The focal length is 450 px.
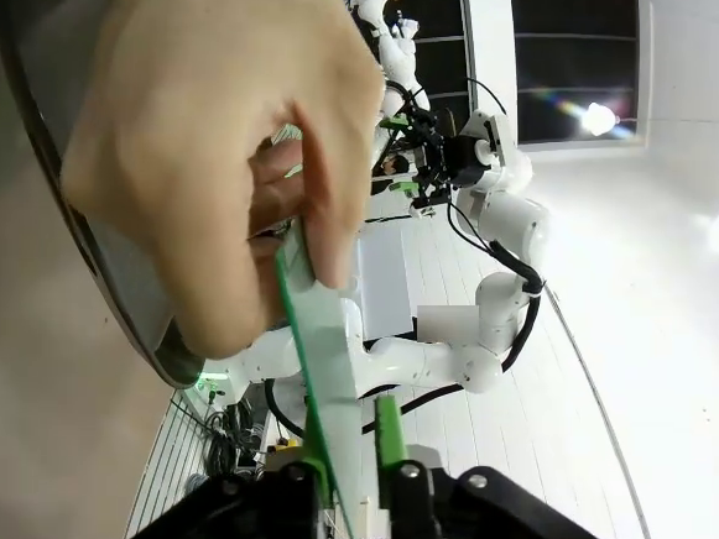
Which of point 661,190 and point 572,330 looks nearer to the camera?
point 572,330

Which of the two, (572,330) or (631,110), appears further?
(631,110)

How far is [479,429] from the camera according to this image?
2.754 m

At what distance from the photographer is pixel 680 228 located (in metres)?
3.685

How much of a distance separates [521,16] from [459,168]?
5.532m

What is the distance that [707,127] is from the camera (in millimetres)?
3733

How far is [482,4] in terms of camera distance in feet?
15.775

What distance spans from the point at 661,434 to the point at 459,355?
225.8 centimetres

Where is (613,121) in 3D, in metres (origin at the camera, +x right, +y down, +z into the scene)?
(3.507, -2.071, 5.265)

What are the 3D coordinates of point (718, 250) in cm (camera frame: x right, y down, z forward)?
(343.5, -21.5, 328.7)

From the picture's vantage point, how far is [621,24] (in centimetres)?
452.5

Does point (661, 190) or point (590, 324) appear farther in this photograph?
point (661, 190)

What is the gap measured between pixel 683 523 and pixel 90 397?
9.264ft

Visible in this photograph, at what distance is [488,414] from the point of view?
282.0 cm

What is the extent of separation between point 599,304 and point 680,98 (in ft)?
10.408

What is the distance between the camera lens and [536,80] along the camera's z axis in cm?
524.3

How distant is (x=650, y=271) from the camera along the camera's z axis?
3.373 m
